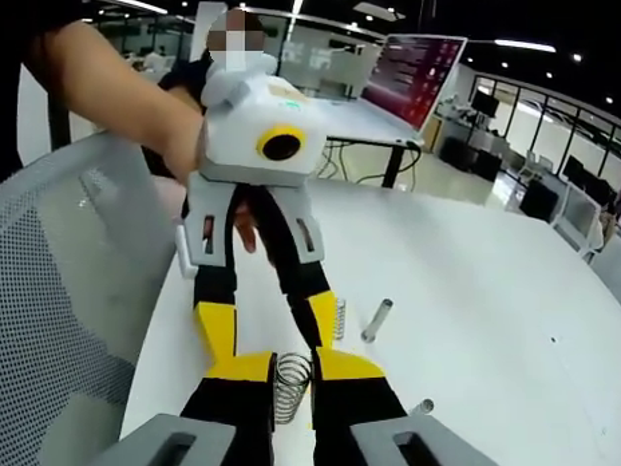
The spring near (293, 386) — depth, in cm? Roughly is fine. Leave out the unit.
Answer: 11
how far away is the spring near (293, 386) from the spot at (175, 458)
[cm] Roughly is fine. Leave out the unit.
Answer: 7
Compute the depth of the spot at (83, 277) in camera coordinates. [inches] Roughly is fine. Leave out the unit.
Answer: 8
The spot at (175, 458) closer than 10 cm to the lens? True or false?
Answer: true
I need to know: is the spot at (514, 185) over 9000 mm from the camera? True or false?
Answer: false
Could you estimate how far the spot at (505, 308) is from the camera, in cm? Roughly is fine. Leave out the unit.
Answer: 38
